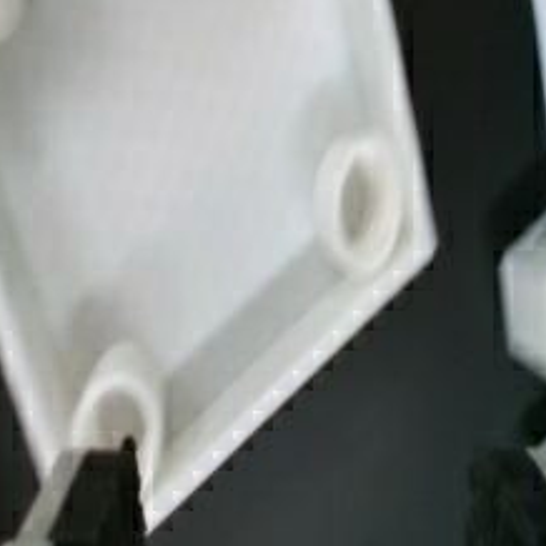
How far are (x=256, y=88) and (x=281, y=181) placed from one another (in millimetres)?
27

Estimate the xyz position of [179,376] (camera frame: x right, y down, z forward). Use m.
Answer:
(-0.044, 0.027, 0.185)

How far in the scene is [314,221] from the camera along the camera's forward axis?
0.193 meters

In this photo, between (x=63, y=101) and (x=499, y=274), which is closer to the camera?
(x=63, y=101)

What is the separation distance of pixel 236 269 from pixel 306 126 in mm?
51

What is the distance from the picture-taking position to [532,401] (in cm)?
23.4

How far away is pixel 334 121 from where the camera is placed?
19.1 cm

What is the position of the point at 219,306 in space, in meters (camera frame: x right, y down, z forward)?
(-0.025, 0.009, 0.186)

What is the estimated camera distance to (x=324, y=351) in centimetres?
17.1

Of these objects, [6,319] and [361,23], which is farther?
[361,23]

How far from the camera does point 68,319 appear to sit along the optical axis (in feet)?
0.566

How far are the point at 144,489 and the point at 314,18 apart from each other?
139mm

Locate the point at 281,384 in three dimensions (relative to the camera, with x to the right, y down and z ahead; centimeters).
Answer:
(0.4, 2.7, 16.7)

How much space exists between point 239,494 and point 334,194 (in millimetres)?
96

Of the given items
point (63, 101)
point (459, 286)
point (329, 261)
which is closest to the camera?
point (63, 101)

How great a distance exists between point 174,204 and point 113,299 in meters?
0.035

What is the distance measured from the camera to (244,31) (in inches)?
7.02

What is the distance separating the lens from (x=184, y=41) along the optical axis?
173 millimetres

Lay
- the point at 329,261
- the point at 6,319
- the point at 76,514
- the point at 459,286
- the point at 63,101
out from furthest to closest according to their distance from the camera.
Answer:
the point at 459,286 > the point at 329,261 > the point at 63,101 > the point at 6,319 > the point at 76,514

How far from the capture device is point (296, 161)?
18.9 centimetres

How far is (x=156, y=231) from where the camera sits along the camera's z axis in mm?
177

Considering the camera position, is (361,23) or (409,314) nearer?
(361,23)
